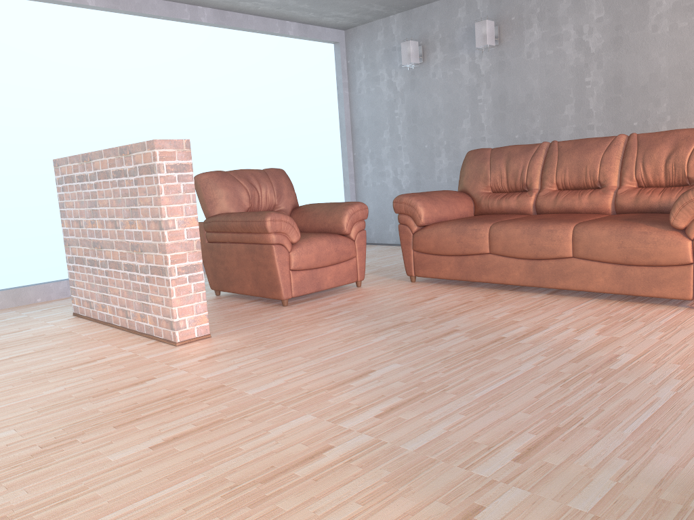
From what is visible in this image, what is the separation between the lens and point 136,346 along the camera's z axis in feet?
10.4

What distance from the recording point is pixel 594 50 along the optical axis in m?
4.95

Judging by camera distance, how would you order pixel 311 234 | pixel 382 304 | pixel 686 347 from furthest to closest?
1. pixel 311 234
2. pixel 382 304
3. pixel 686 347

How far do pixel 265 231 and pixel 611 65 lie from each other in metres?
3.20

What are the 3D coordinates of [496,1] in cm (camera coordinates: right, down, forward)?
(137, -237, 551)

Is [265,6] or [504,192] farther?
[265,6]

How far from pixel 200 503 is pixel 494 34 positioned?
5.09 m

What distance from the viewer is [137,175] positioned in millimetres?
3155

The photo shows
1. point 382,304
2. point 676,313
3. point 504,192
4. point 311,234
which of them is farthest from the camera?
point 504,192

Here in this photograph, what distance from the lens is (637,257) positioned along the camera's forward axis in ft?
10.6

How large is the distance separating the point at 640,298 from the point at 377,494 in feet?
8.32

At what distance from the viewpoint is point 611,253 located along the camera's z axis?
132 inches

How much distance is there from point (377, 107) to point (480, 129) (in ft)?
4.53

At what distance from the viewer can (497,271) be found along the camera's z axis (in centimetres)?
390

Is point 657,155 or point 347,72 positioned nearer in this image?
point 657,155

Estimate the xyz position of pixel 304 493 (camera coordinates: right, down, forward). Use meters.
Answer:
(-0.11, 0.61, 1.56)

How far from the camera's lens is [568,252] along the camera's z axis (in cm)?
354

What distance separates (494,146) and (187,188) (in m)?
3.52

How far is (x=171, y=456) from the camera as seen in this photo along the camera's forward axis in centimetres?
183

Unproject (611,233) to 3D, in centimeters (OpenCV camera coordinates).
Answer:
(147, -14, 333)

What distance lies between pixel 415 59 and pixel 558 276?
10.9ft

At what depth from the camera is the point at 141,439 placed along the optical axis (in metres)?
1.97

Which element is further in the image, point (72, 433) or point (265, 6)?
point (265, 6)
